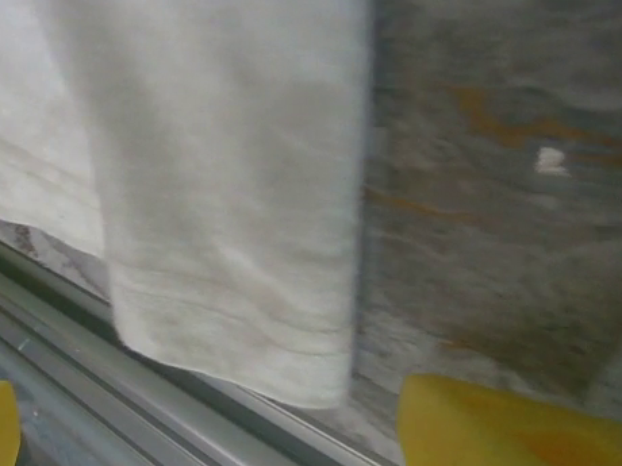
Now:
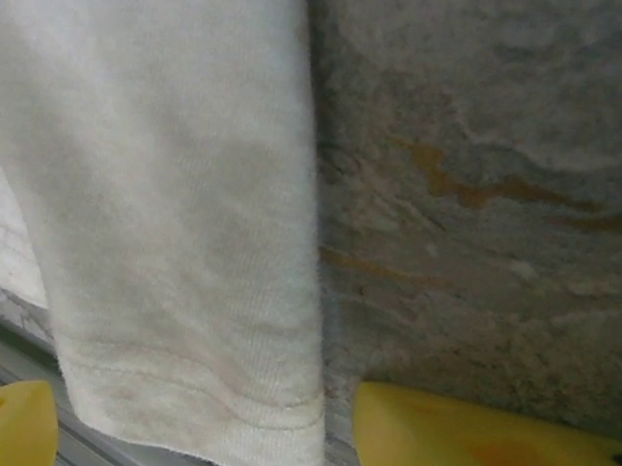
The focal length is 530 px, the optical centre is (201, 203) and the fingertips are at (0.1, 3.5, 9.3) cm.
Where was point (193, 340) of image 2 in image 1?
[236, 271]
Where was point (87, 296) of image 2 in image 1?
[143, 227]
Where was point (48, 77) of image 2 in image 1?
[124, 23]
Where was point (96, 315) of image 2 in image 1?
[150, 245]
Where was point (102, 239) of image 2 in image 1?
[161, 176]
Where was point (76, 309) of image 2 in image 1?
[132, 238]
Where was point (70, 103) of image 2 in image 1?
[143, 46]
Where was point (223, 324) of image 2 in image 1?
[267, 254]
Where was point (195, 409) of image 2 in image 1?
[233, 337]
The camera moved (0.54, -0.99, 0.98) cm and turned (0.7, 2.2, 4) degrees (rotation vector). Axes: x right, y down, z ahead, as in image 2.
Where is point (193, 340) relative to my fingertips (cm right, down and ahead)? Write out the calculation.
Same point in image 1: (236, 271)
Lens distortion: small
Without the rotation = (236, 271) rotated by (-0.7, -2.2, -4) degrees = (221, 276)
Parallax in y = 276 - 340 = -64 px
Pixels from centre = 276 - 203 = 73 px
Depth = (focal length * move down - pixels from centre * move ahead) / parallax = (530 * (-0.99) - 73 * 0.98) / (-64) = (-524.7 - 71.54) / (-64) = -596.24 / (-64) = 9.3 cm
Right of the camera = (x - centre x) * depth / focal length = (193 - 201) * 9.3 / 530 = -0.1 cm
Down from the camera = (y - centre y) * depth / focal length = (340 - 203) * 9.3 / 530 = 2.4 cm
From the fingertips = (right, down, depth) - fingertips = (-0.1, 2.4, 9.3) - (0.1, 3.5, 9.3) = (-0.2, -1.1, 0.0) cm
If I closed now, would that point be between the fingertips? maybe
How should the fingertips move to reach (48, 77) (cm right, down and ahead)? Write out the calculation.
Same point in image 1: (124, 23)
Lens distortion: small
Without the rotation = (124, 23) rotated by (-0.7, -2.2, -4) degrees = (91, 36)
Parallax in x = 91 - 48 = 43 px
Pixels from centre = 91 - 201 = -110 px
Depth = (focal length * move right - pixels from centre * move ahead) / parallax = (530 * 0.54 - (-110) * 0.98) / 43 = (286.2 - (-107.8)) / 43 = 394 / 43 = 9.2 cm
Right of the camera = (x - centre x) * depth / focal length = (48 - 201) * 9.2 / 530 = -2.7 cm
Down from the camera = (y - centre y) * depth / focal length = (77 - 203) * 9.2 / 530 = -2.2 cm
From the fingertips = (right, down, depth) - fingertips = (-2.7, -2.2, 9.2) - (0.1, 3.5, 9.3) = (-2.8, -5.7, -0.1) cm
If I closed now, would that point be between the fingertips? no
